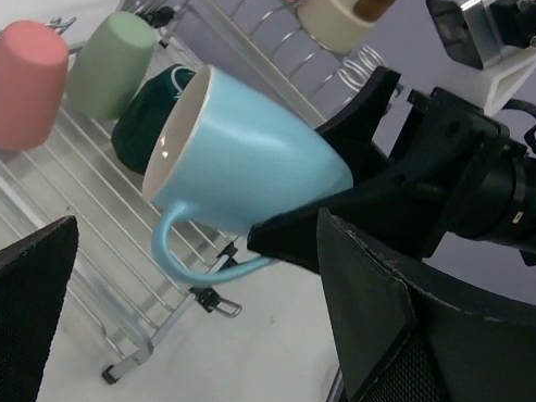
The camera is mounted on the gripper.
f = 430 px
### To list the mug ahead of the pink cup at pixel 20,84 when naming things across the image from one edge to the other, which edge, left or right, do you begin at?
right

### Would a small rightward shift of the gripper, as seen by the wrist camera, take it toward or away from the pink cup at pixel 20,84?
away from

### With equal real widths, which would appear narrower in the image: the sage green cup at pixel 110,62 or the mug?
the sage green cup

### Would the mug need a longer hook than the pink cup at pixel 20,84 to pull it in to the camera?
no

### To slide the sage green cup at pixel 110,62 away from the centre of the photo, which side of it should I push, right or left?
right

### Poking the dark teal cup at pixel 149,111 so it drifts away from the mug: left or right side, as the camera sees it?
right

